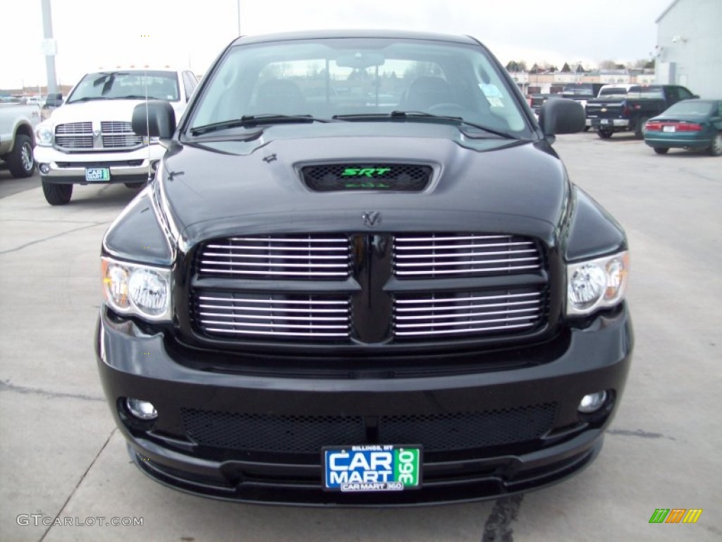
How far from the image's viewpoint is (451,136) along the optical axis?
11.1ft

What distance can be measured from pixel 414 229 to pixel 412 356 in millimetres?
423

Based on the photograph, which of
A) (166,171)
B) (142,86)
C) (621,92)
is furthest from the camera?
(621,92)

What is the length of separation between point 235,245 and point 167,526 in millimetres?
1177

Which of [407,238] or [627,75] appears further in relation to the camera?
[627,75]

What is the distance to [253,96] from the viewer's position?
13.1 feet

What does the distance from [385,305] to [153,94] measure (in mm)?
9968

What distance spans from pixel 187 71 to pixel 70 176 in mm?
3034

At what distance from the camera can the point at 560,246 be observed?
261cm

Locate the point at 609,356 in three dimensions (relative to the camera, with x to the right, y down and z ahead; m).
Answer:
(0.84, 0.29, 2.62)

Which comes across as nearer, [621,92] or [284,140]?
[284,140]

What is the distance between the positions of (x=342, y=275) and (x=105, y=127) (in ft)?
28.7

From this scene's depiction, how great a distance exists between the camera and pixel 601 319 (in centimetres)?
272

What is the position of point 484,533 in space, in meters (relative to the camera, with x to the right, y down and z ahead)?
(0.45, 0.97, 2.88)

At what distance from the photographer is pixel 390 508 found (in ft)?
8.34

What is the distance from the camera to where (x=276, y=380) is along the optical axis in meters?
2.43

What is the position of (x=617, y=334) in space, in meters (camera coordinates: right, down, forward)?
(0.88, 0.22, 2.68)

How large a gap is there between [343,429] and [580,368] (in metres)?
0.80

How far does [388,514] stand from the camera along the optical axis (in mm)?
3014

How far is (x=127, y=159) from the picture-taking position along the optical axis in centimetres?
1033

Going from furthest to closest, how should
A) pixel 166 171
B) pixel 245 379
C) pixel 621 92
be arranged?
pixel 621 92, pixel 166 171, pixel 245 379

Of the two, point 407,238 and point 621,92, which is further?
point 621,92

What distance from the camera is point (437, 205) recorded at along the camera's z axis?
8.38 ft
